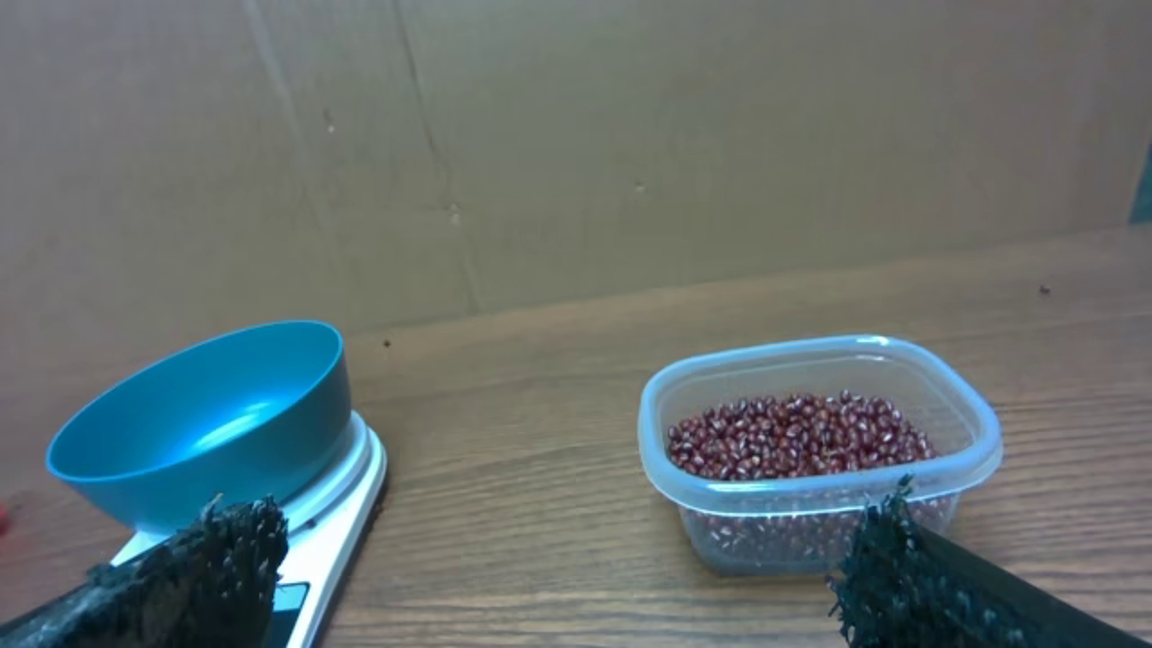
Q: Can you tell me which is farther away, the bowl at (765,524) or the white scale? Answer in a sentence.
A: As for the bowl at (765,524) and the white scale, the farther away is the white scale.
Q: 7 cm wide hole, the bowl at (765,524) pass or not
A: no
